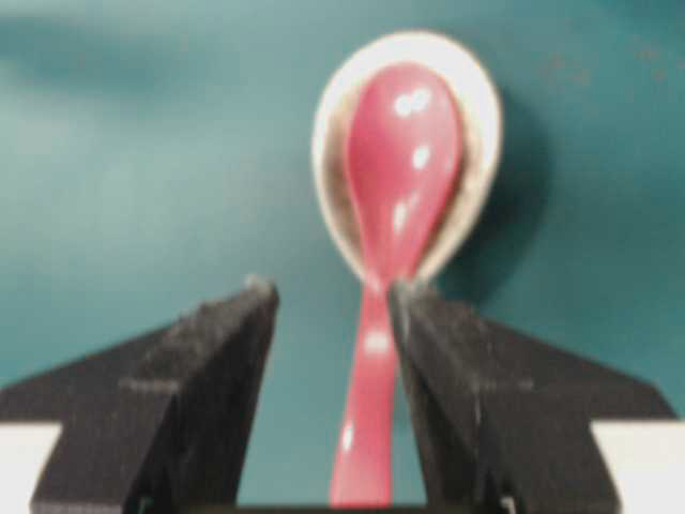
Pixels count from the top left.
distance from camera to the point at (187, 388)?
9.6 centimetres
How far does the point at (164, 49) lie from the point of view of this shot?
31.0 centimetres
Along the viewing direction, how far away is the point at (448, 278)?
25.6 centimetres
